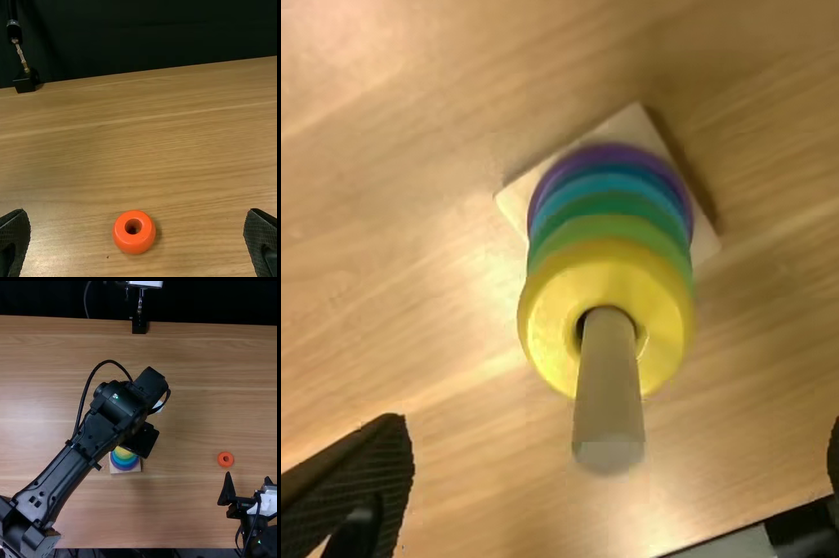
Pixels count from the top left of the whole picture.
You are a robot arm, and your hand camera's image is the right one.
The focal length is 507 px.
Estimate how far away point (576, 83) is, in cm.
24.7
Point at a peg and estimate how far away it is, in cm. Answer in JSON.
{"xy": [609, 400], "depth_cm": 10.0}
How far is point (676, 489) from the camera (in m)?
0.331
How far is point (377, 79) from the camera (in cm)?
24.6
